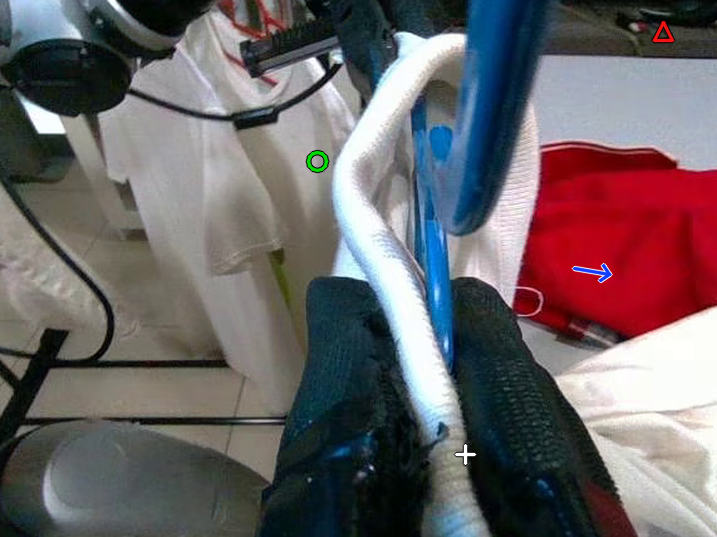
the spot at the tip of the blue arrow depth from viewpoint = 0.341 meters
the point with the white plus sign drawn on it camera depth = 0.061 meters
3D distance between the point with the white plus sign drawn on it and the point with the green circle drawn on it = 0.592 meters
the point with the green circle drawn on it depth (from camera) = 0.628 meters
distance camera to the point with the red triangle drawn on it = 0.931 meters
